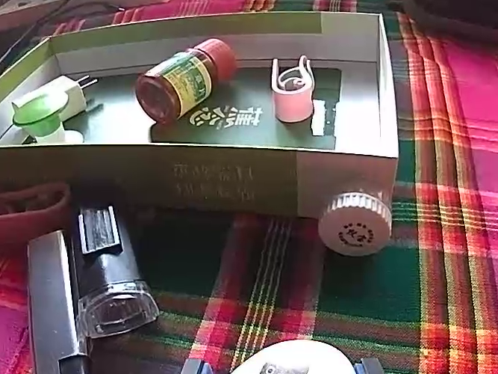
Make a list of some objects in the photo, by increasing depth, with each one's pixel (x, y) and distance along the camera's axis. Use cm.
white round cap: [353, 223], 16.3 cm
small jar with red lid: [172, 88], 22.6 cm
pink plastic clip: [293, 88], 23.8 cm

